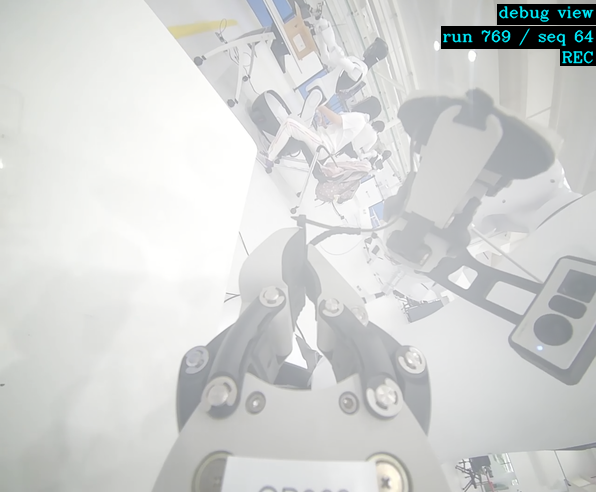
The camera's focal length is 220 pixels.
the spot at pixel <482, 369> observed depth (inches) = 10.5
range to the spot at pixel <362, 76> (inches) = 84.7
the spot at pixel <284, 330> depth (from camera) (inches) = 3.5
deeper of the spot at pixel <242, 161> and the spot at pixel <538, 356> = spot at pixel <242, 161>
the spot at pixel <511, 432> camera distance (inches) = 8.9
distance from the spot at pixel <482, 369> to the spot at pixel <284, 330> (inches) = 12.5
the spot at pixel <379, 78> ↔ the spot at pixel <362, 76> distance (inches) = 154.6
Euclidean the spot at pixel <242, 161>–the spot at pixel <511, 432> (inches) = 24.8
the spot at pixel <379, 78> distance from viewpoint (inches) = 201.2
